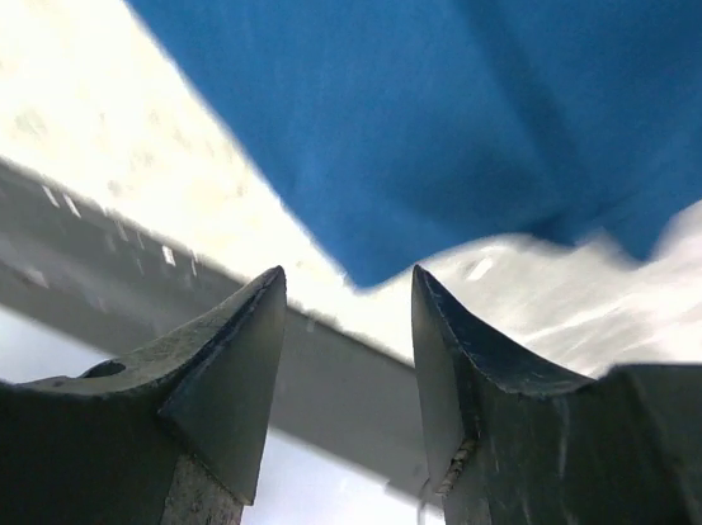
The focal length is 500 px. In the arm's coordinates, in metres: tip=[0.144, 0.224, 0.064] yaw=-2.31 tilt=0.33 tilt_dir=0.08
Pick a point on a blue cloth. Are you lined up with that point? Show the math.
Blue cloth: pixel (439, 81)
Where the gripper would land: (382, 193)
Error right in the image ≈ 0.018 m
Error up in the image ≈ 0.044 m
Image right, in the arm's axes = (cos(yaw), sin(yaw)) = (cos(-2.31), sin(-2.31)) = (-0.674, -0.739)
Image up, in the arm's axes = (-sin(yaw), cos(yaw)) = (0.739, -0.674)
Move = error right * image right + error up * image up = 0.018 * (-0.674, -0.739) + 0.044 * (0.739, -0.674) = (0.020, -0.043) m
New position = tip + move = (0.144, 0.224) + (0.020, -0.043) = (0.164, 0.181) m
Length of the move = sqrt(0.020^2 + (-0.043)^2) = 0.047 m
Lined up (within 0.02 m)? 0.047 >= 0.02, so no
